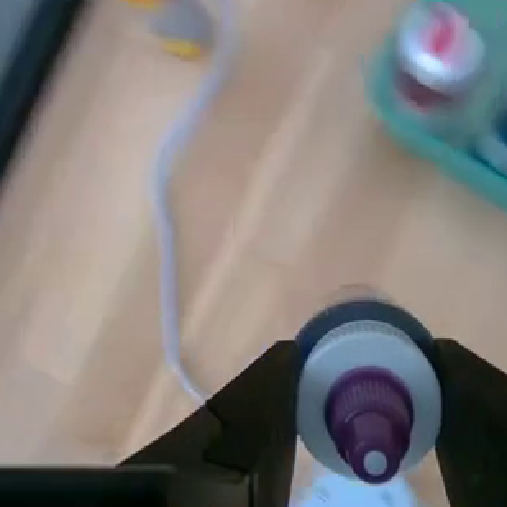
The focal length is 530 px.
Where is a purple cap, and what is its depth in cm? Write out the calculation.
Position in the image: (368, 401)
Edges: (369, 368), (369, 481)
Apparent size = 481 - 368 = 113 px
Physical size ≈ 1.8 cm
Distance from the camera = focal length * physical size / apparent size = 530 * 1.8 / 113 = 8.4 cm
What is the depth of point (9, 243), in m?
0.33
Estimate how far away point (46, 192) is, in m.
0.33
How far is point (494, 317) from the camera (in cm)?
31.1
